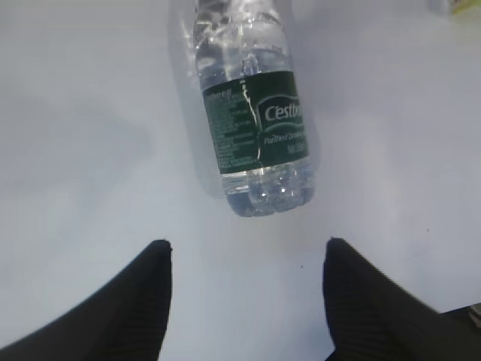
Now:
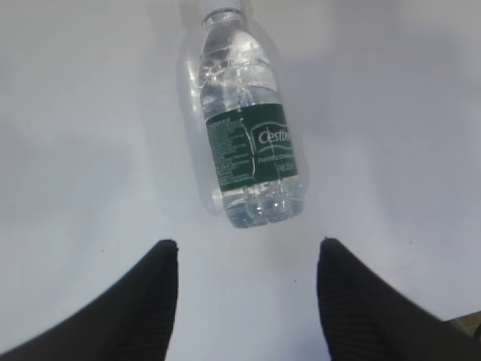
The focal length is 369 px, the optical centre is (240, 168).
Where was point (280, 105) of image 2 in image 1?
[291, 73]
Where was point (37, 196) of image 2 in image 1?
[11, 176]
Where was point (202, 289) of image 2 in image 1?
[200, 278]
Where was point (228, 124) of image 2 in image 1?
[228, 97]
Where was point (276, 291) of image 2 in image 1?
[281, 280]
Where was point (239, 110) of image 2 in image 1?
[242, 80]
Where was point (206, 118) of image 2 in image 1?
[203, 87]
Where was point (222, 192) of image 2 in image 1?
[222, 175]
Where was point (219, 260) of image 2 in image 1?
[218, 247]
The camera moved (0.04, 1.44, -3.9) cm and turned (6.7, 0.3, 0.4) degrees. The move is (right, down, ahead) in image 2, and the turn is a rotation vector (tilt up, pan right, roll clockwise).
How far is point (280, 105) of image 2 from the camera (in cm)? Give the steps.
Same point in image 1: (291, 73)
Lens distortion: small
Corrected for the turn = (291, 73) rotated by (-6.7, -0.3, -0.4) degrees = (287, 118)
Disparity in y = 118 - 105 = 13 px
Pixels from centre = 118 - 168 = -50 px
Depth = (focal length * move down - pixels from centre * move ahead) / disparity = (369 * 1.44 - (-50) * (-3.9)) / 13 = (531.36 - 195) / 13 = 336.36 / 13 = 25.9 cm
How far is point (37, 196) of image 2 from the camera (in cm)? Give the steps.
Same point in image 1: (11, 176)
Lens distortion: small
Corrected for the turn = (11, 176) rotated by (-6.7, -0.3, -0.4) degrees = (6, 221)
Disparity in x = 6 - 37 = -31 px
Pixels from centre = 6 - 240 = -234 px
Depth = (focal length * move right - pixels from centre * move ahead) / disparity = (369 * 0.04 - (-234) * (-3.9)) / (-31) = (14.76 - 912.6) / (-31) = -897.84 / (-31) = 29.0 cm
